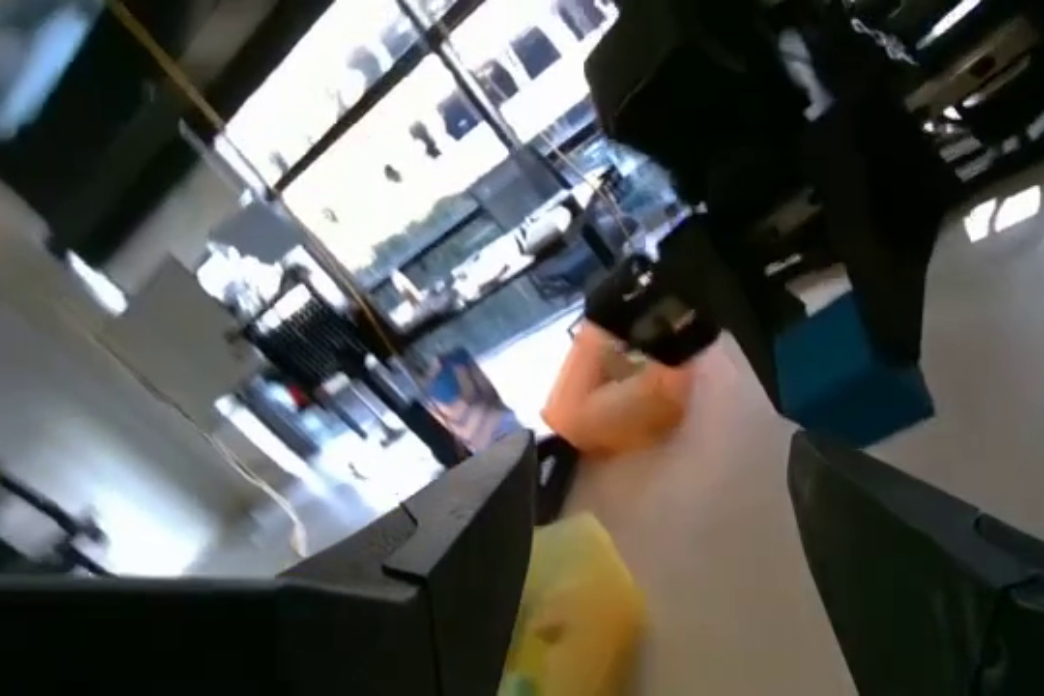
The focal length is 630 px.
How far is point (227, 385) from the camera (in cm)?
379.8
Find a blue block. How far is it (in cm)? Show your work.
Location: (857, 399)
Endpoints: (808, 319), (878, 439)
Apparent span = √((878 - 808)² + (439 - 319)²) = 139 px
Physical span ≈ 3.9 cm
Distance from the camera = focal length · physical span / apparent span = 630 · 3.9 / 139 = 17.7 cm
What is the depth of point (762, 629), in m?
0.342
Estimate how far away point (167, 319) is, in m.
3.604
